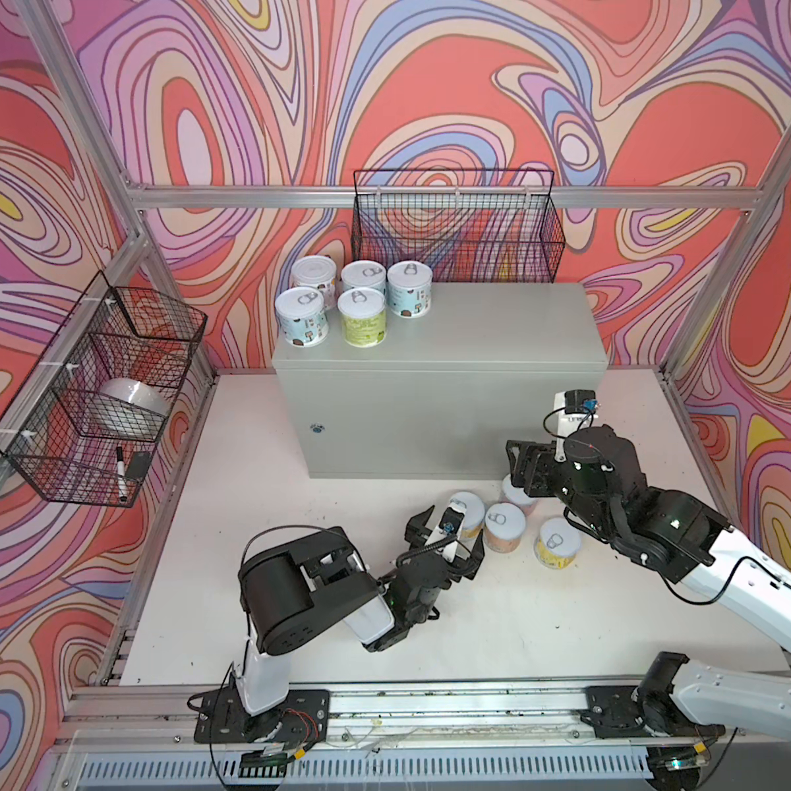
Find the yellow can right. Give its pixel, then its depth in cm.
(557, 544), 87.9 cm
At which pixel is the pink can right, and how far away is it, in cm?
(511, 493), 95.0 cm
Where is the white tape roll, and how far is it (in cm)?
(125, 405), 70.7 cm
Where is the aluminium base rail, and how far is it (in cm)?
(194, 735), 72.6 cm
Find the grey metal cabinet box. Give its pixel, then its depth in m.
(497, 349), 0.785 m
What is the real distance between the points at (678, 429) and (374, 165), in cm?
88.3
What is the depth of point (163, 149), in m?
0.862
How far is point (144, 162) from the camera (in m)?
0.878
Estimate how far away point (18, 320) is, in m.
0.675
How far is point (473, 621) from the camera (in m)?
0.853
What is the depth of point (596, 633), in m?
0.839
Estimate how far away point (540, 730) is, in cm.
74.1
